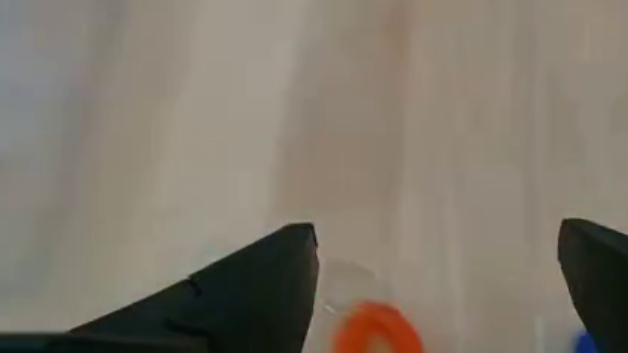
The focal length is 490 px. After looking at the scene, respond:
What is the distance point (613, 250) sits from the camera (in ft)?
0.251

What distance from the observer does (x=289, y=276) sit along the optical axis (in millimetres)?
91

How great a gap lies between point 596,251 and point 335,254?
0.453 ft

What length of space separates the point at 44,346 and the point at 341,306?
6.55 inches

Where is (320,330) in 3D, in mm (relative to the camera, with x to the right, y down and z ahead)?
(3, 62, 201)

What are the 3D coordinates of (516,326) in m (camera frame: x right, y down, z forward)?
(0.082, 0.061, 0.192)

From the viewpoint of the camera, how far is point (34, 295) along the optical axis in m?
0.222

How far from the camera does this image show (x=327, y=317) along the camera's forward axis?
0.666 feet

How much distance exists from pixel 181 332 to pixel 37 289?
0.186 m

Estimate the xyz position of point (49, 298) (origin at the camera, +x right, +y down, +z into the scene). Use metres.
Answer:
(-0.108, 0.050, 0.221)

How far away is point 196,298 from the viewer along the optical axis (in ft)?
0.249

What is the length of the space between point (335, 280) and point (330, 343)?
0.025 meters

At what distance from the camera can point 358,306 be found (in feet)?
0.666

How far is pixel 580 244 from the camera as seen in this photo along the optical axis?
9.3 centimetres

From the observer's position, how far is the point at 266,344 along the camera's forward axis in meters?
0.083

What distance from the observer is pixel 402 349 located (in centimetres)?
19.1

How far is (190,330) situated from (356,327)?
0.141 meters
